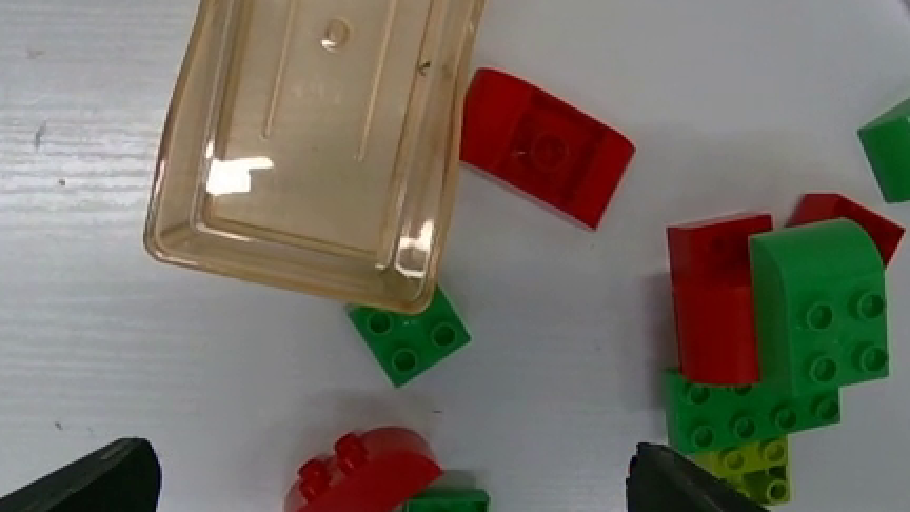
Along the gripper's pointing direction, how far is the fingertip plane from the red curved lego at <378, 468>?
around 2.8 in
